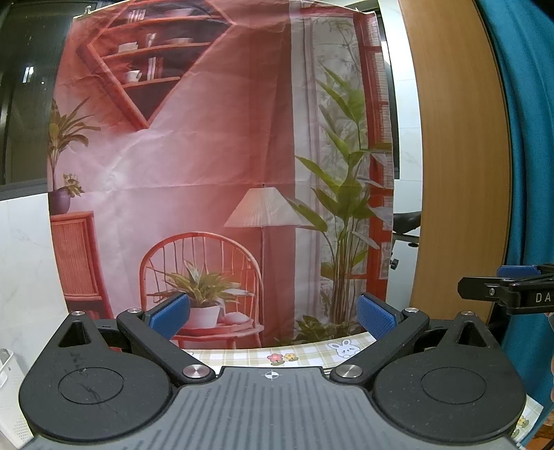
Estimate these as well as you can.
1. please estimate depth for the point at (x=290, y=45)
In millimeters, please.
683 mm
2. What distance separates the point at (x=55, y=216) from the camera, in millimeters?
630 mm
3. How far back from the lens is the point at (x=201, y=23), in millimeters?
605 mm
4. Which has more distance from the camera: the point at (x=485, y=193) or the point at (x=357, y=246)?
the point at (x=357, y=246)
